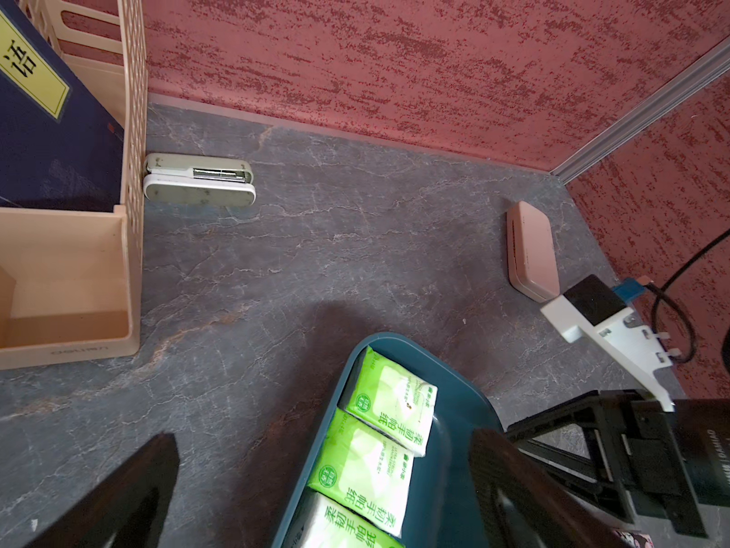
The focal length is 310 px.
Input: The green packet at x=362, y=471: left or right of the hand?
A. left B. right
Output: B
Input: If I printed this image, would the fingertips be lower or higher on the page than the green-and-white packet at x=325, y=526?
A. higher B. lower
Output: A
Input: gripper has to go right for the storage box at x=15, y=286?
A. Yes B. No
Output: B
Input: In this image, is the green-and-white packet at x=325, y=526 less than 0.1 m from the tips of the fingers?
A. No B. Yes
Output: A
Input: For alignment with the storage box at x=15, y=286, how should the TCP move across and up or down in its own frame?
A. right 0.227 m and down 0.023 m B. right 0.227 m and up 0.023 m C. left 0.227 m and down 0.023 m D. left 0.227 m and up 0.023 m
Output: C
